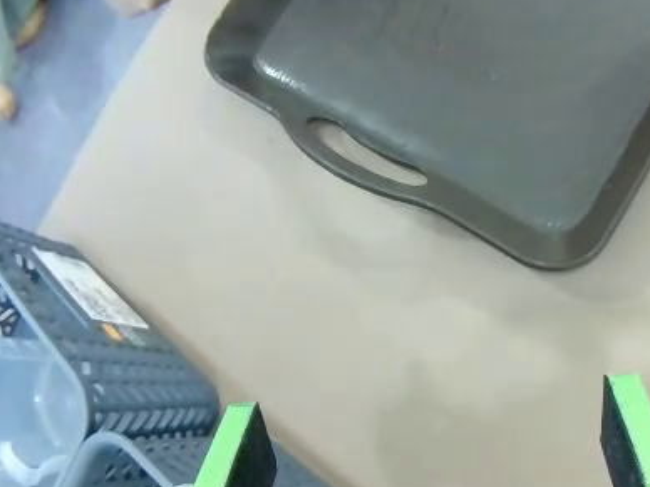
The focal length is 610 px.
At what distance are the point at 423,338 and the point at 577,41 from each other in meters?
0.193

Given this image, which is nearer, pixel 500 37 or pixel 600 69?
pixel 600 69

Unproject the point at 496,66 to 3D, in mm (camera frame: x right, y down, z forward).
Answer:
(99, -104, 334)

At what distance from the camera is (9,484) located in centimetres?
41.1

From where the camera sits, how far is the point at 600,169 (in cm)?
30.1

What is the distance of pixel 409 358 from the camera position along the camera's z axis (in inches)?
13.11

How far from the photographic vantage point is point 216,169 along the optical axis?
0.409 m

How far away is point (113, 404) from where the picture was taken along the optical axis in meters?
0.280

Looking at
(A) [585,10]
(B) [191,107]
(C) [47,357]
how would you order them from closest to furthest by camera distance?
(A) [585,10], (C) [47,357], (B) [191,107]

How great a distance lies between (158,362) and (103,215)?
0.487 ft

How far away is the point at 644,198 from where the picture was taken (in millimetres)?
292

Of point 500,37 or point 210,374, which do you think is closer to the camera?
point 500,37

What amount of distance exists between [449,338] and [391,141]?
12.0 centimetres

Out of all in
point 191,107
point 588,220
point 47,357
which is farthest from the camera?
point 191,107

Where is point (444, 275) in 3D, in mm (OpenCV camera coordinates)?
(66, 18, 332)

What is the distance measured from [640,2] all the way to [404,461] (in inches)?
11.78

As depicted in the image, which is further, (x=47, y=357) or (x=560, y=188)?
(x=47, y=357)

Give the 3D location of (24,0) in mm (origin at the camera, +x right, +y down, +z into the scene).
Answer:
(-1147, -899, 1974)

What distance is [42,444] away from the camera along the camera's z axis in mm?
352

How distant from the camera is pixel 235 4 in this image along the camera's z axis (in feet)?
1.279

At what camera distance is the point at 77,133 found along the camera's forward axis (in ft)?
5.984

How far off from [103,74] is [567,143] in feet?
5.926

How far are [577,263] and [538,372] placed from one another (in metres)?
0.066
